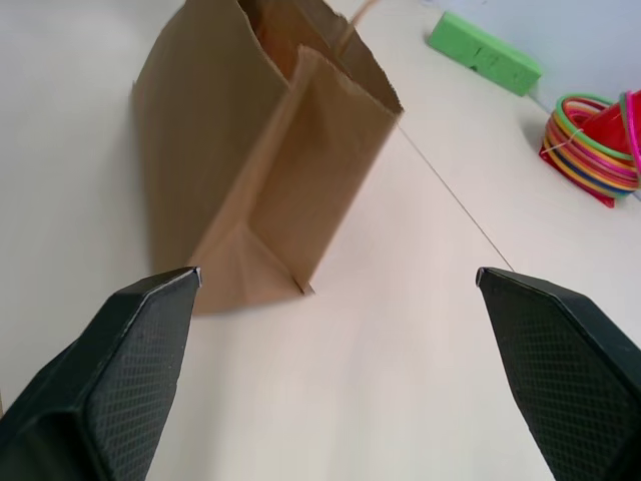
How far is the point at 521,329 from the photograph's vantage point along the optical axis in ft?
0.268

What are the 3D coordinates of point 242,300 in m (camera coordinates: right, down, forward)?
(-0.039, 0.033, 0.216)

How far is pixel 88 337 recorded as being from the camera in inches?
2.48

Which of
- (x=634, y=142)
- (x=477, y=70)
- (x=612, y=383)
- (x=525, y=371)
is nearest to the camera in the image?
(x=612, y=383)

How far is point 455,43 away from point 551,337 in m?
0.701

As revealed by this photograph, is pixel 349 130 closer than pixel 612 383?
No

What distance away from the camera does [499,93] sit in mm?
656

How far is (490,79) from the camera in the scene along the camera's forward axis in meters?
0.690

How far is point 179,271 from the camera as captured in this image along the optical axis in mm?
96

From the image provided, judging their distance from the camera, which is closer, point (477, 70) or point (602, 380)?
point (602, 380)

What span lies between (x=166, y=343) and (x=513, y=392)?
0.246ft

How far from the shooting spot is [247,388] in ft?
0.631

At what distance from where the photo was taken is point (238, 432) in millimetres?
177

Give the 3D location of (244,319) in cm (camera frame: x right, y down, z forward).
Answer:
(-3.8, 4.4, 21.5)

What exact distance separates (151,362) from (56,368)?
16mm

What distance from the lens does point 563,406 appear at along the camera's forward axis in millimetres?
68

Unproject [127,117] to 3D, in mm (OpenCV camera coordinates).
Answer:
(-134, -87, 281)

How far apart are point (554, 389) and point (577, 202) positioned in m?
0.537

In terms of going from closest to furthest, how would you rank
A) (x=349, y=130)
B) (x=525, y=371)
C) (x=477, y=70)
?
1. (x=525, y=371)
2. (x=349, y=130)
3. (x=477, y=70)

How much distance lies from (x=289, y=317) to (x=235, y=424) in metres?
0.066

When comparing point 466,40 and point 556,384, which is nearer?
point 556,384

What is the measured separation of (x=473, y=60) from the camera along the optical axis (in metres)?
0.671

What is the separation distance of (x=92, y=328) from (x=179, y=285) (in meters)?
0.023
